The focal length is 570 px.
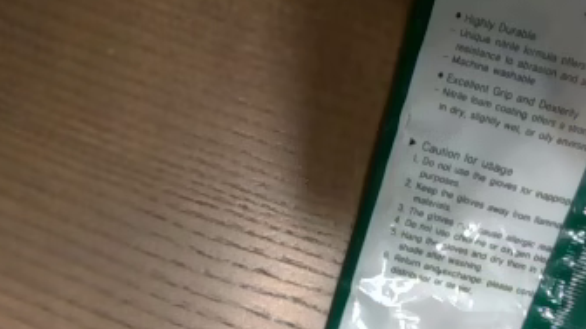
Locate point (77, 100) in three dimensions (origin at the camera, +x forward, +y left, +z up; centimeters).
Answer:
(17.5, 6.2, 1.8)

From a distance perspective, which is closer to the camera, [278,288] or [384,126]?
[384,126]

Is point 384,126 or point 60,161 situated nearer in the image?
point 384,126

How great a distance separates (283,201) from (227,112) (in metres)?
0.030

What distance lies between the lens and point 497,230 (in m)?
0.145

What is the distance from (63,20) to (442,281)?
130 mm

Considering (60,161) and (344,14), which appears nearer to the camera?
(344,14)

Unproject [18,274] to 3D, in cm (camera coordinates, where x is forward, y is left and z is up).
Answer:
(18.8, 8.7, -3.6)

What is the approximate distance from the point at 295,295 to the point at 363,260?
0.088 ft

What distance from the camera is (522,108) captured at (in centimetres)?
13.9

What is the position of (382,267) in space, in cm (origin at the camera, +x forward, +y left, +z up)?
(15.4, -2.5, -2.9)

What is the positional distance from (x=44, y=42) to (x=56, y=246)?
6.1 cm

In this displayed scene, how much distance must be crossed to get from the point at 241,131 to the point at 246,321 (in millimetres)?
58

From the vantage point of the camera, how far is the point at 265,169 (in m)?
0.166

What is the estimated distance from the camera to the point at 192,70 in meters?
0.167

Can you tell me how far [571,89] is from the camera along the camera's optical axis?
13.6 cm

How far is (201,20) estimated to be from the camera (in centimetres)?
16.5

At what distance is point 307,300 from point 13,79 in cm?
10.9

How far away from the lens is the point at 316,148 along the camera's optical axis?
0.532 feet

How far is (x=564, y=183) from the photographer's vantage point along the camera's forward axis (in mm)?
139

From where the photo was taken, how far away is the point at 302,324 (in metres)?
0.170
